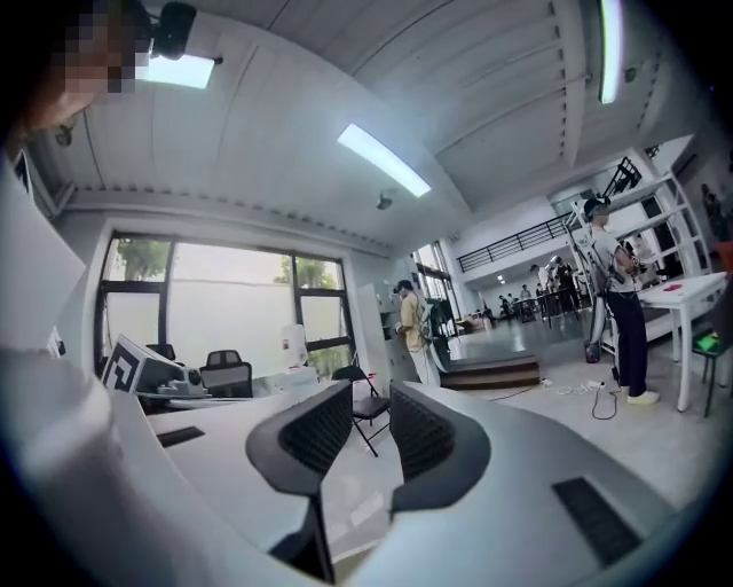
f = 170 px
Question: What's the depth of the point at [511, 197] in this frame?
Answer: approx. 2.20 m

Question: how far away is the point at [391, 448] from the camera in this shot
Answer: approx. 1.22 m

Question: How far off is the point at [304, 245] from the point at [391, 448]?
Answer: approx. 2.67 m

